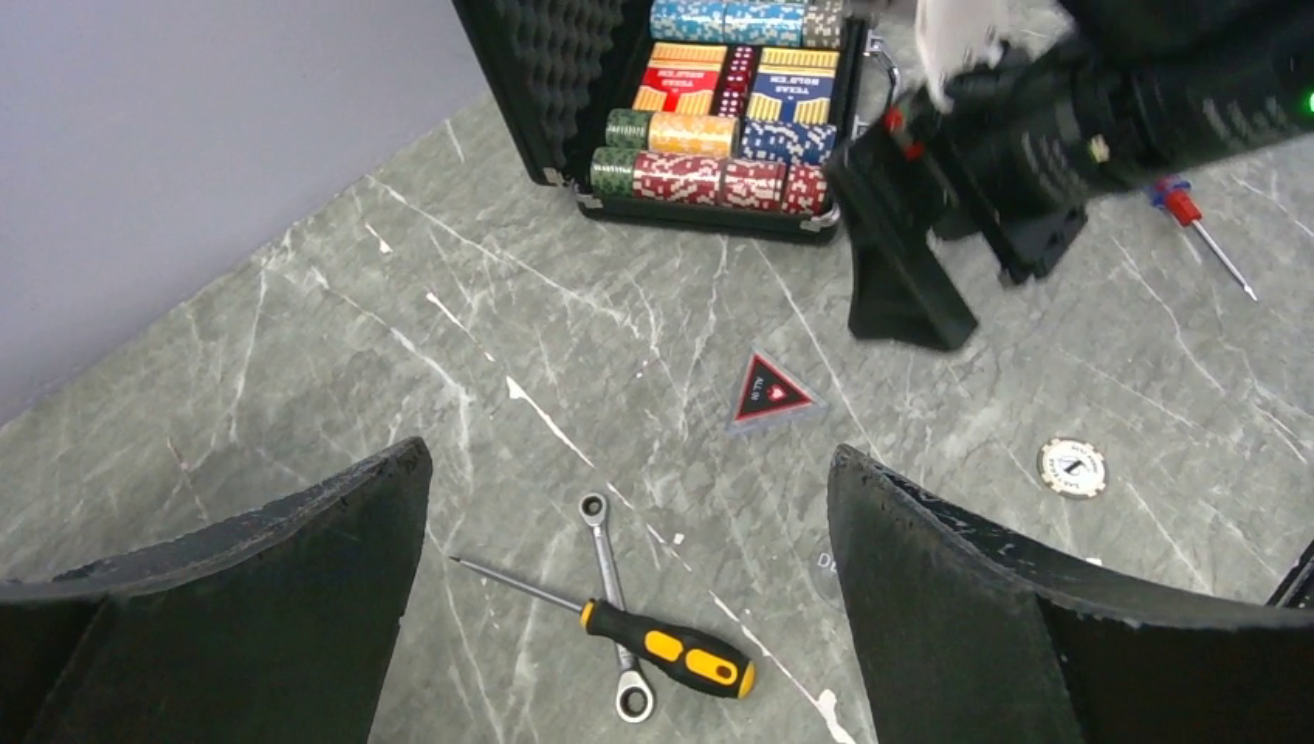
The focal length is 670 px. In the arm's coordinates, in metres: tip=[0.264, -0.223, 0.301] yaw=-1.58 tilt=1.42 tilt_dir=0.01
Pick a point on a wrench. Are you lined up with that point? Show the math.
Wrench: at (636, 701)
Going straight down, the gripper lands at: (700, 644)
Offset right in the image ~ -0.040 m
Offset up in the image ~ -0.026 m
Image right, in the arm's axes = (cos(yaw), sin(yaw)) = (cos(-1.58), sin(-1.58)) = (-0.009, -1.000)
Image up, in the arm's axes = (-sin(yaw), cos(yaw)) = (1.000, -0.009)
Move = offset right * image right + offset up * image up = -0.040 * (-0.009, -1.000) + (-0.026) * (1.000, -0.009) = (-0.026, 0.040) m
Target = tip + move = (0.264, -0.223) + (-0.026, 0.040) = (0.238, -0.183) m
Length of the move = sqrt((-0.026)**2 + 0.040**2) = 0.048 m
Lined up (within 0.02 m)? 0.048 >= 0.02, so no
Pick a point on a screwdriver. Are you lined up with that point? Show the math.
Screwdriver: at (687, 651)
Going straight down, the gripper lands at: (700, 644)
Offset right in the image ~ -0.007 m
Offset up in the image ~ -0.004 m
Image right, in the arm's axes = (cos(yaw), sin(yaw)) = (cos(-1.58), sin(-1.58)) = (-0.009, -1.000)
Image up, in the arm's axes = (-sin(yaw), cos(yaw)) = (1.000, -0.009)
Move = offset right * image right + offset up * image up = -0.007 * (-0.009, -1.000) + (-0.004) * (1.000, -0.009) = (-0.004, 0.007) m
Target = tip + move = (0.264, -0.223) + (-0.004, 0.007) = (0.260, -0.216) m
Length of the move = sqrt((-0.004)**2 + 0.007**2) = 0.008 m
Lined up (within 0.02 m)? 0.008 < 0.02, so yes
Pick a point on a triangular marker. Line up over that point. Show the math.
Triangular marker: at (773, 399)
Going straight down, the gripper lands at: (700, 644)
Offset right in the image ~ 0.053 m
Offset up in the image ~ 0.159 m
Image right, in the arm's axes = (cos(yaw), sin(yaw)) = (cos(-1.58), sin(-1.58)) = (-0.009, -1.000)
Image up, in the arm's axes = (-sin(yaw), cos(yaw)) = (1.000, -0.009)
Move = offset right * image right + offset up * image up = 0.053 * (-0.009, -1.000) + 0.159 * (1.000, -0.009) = (0.159, -0.054) m
Target = tip + move = (0.264, -0.223) + (0.159, -0.054) = (0.423, -0.277) m
Length of the move = sqrt(0.159**2 + (-0.054)**2) = 0.168 m
Lined up to begin with (within 0.02 m)? 0.168 >= 0.02, so no
